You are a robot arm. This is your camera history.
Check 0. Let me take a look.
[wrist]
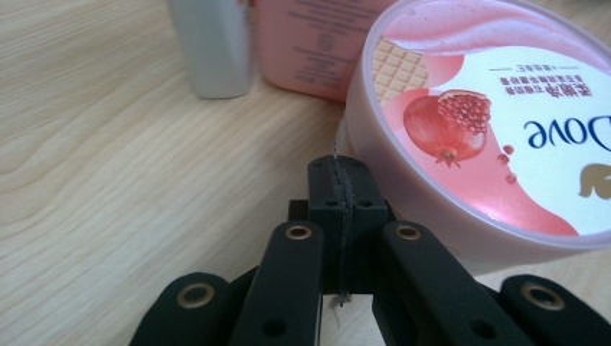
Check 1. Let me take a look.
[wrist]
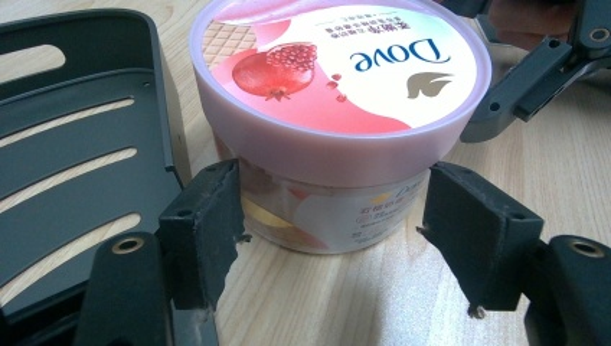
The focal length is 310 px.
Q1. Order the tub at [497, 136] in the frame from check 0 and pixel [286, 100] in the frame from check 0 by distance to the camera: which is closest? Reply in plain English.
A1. The tub at [497, 136] in the frame from check 0, by the look of it.

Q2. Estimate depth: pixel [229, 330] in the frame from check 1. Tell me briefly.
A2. Around 11.1 centimeters.

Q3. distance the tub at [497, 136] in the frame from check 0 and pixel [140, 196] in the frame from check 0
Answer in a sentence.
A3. It comes to 13.8 centimeters.

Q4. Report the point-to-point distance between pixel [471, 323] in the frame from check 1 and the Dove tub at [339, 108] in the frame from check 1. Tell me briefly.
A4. Around 9.7 centimeters.

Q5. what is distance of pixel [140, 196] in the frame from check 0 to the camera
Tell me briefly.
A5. Maybe 13.8 centimeters.

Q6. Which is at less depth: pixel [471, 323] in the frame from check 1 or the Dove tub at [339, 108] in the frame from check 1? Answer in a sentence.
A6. It's the Dove tub at [339, 108] in the frame from check 1.

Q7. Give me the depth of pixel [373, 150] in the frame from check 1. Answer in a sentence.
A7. It's about 7.9 centimeters away.

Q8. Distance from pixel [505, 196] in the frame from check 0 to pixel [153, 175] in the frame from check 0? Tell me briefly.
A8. 13.7 centimeters or so.

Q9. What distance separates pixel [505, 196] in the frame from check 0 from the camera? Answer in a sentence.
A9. It's 7.7 centimeters away.

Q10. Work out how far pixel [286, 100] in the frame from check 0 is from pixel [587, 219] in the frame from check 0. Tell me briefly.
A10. Roughly 13.5 centimeters in a straight line.

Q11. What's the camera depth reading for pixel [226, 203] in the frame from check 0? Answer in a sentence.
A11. It's about 14.2 centimeters away.

